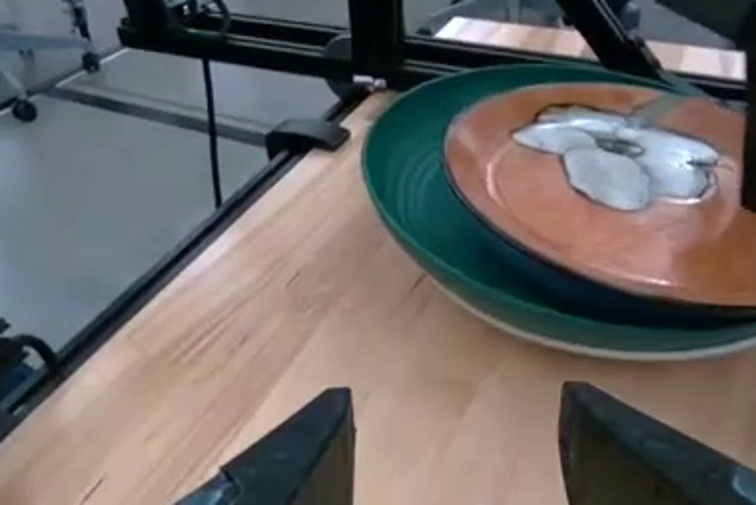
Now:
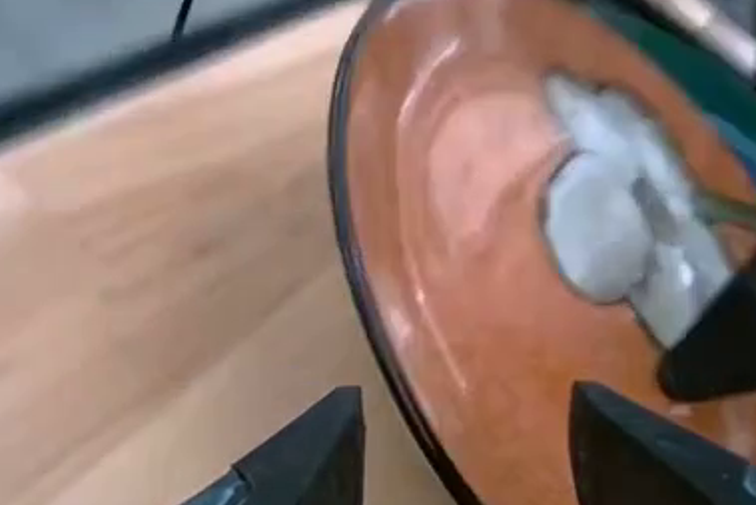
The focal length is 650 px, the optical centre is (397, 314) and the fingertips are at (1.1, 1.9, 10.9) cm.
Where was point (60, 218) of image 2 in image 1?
[158, 355]
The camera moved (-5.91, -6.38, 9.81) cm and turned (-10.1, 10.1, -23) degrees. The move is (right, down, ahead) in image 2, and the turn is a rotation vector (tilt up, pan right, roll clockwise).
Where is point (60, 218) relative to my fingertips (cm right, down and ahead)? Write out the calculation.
Same point in image 1: (158, 355)
Lens distortion: small
With the camera's turn undone = (158, 355) rotated by (10.1, -10.1, 23) degrees = (42, 110)
Shift in y = 110 - 218 = -108 px
Pixels from centre = 110 - 314 = -204 px
Depth = (focal length * move down - pixels from centre * move ahead) / shift = (650 * (-6.38) - (-204) * 9.81) / (-108) = (-4147 - (-2001.24)) / (-108) = -2145.76 / (-108) = 19.9 cm
Right of the camera = (x - centre x) * depth / focal length = (60 - 397) * 19.9 / 650 = -10.3 cm
Down from the camera = (y - centre y) * depth / focal length = (218 - 314) * 19.9 / 650 = -2.9 cm
Offset = (right, down, depth) - fingertips = (-10.3, -2.9, 19.9) - (1.1, 1.9, 10.9) = (-11.4, -4.8, 9.0) cm
Would closing now pinch that exact spot? no
